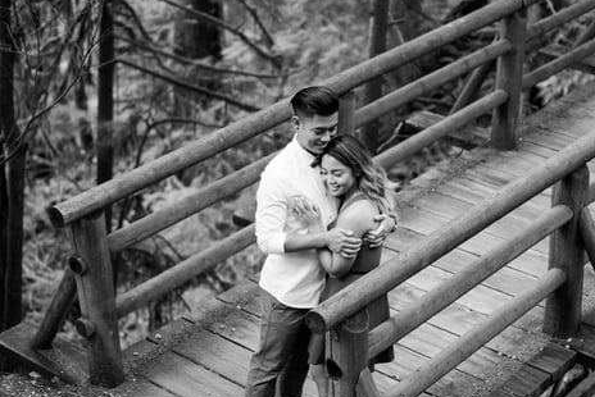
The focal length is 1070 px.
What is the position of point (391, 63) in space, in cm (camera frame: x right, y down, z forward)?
(60, -86, 688)

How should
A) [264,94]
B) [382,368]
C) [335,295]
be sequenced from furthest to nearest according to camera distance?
[264,94] → [382,368] → [335,295]

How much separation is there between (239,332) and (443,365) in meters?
1.55

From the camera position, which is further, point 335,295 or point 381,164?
point 381,164

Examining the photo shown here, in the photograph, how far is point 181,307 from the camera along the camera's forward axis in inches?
551

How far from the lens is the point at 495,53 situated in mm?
7950

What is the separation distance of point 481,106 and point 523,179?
260 cm

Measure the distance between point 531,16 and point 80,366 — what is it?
1225 centimetres

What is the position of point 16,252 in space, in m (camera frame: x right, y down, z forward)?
(-2.99, 0.58, 11.45)

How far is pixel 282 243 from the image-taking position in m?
4.66

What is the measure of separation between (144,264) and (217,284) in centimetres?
242

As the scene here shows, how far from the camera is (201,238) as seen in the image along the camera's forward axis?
13.3 m

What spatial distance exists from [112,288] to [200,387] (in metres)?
0.78

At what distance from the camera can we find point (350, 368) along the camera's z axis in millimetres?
4668

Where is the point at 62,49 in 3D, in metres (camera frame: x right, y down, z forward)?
(-1.95, -1.24, 9.02)

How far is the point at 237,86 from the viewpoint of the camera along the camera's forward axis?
12719 mm

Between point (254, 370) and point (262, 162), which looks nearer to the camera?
point (254, 370)

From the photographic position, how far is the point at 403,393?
499 cm

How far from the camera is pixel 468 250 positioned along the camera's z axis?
23.7 feet

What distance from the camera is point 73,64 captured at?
9359mm

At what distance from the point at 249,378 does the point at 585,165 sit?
7.04 ft

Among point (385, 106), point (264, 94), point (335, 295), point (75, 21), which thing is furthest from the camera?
point (264, 94)

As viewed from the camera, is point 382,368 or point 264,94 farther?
point 264,94
